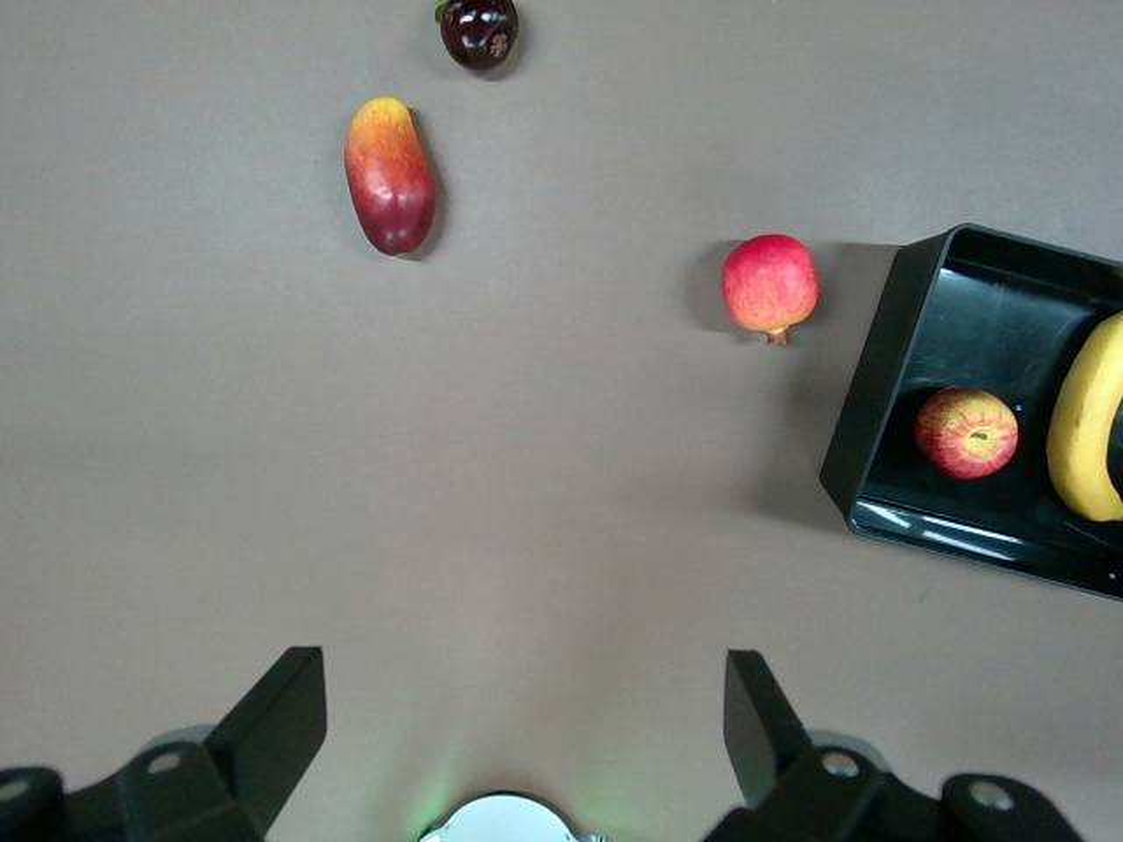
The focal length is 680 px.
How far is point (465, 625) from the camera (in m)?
0.672
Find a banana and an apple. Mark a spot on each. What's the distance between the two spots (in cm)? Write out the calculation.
Banana: at (1090, 395), depth ≈ 56.5 cm
Apple: at (965, 430), depth ≈ 54.4 cm
Difference across the image ≈ 12.1 cm
Depth difference = 56.5 - 54.4 = 2.1 cm
Total distance = sqrt(difference across the image^2 + depth difference^2) = sqrt(12.1^2 + 2.1^2) = 12.3 cm
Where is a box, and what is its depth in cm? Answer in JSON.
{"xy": [985, 307], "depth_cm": 58.7}
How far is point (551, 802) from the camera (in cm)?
71.3
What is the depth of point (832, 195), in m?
0.571
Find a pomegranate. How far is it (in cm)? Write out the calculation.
Location: (769, 279)
Opposite edges: (737, 321), (803, 245)
Size in the image = sqrt((803 - 737)^2 + (321 - 245)^2) = 101 px
Physical size ≈ 7.5 cm
Depth = focal length * physical size / size in the image = 680 * 7.5 / 101 = 50.5 cm
